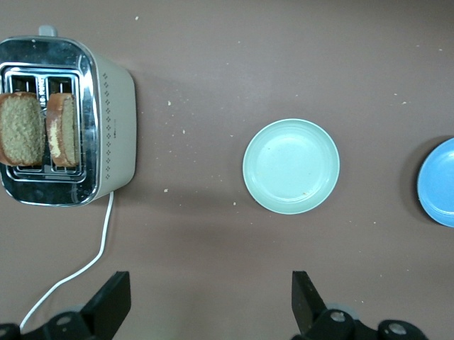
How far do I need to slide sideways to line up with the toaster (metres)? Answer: For the toaster: 0.250 m left.
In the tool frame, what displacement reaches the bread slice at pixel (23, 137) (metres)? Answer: In the end effector's own frame, reaching the bread slice at pixel (23, 137) takes a move of 0.287 m left, 0.093 m up and 0.236 m forward.
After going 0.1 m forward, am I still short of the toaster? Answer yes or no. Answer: yes
